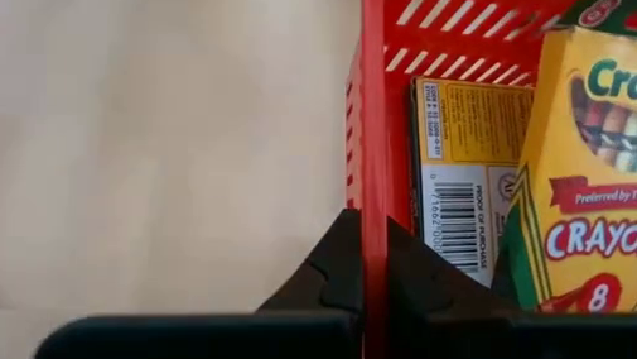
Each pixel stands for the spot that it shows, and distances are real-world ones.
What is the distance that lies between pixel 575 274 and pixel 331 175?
0.24 m

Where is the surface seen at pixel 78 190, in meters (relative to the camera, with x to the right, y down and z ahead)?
(-0.169, 0.007, 0.293)

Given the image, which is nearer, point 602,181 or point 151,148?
point 602,181

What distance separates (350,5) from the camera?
0.42m

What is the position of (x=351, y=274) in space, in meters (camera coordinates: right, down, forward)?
(0.006, 0.016, 0.070)

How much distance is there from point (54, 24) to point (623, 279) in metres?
0.40

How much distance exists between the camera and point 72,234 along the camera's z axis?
282 mm

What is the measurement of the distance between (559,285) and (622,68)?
0.07m

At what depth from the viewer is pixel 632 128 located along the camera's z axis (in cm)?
11.7

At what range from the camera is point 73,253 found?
0.914 feet

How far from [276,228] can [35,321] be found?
0.16 metres

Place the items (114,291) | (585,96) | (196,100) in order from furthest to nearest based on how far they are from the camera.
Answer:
1. (196,100)
2. (114,291)
3. (585,96)

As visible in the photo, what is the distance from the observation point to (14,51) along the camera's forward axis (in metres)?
0.31

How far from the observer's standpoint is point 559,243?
118 millimetres

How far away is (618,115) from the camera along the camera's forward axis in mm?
116

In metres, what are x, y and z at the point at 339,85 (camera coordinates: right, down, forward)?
(0.021, -0.089, 0.386)

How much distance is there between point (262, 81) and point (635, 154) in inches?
11.63

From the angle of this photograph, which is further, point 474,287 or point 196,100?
point 196,100

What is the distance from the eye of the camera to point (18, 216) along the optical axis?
0.28 meters

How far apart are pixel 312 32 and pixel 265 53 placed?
5.7 cm

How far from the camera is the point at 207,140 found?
1.088 feet

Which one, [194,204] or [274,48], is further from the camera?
[274,48]

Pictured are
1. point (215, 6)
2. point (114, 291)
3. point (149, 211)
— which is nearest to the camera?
point (114, 291)
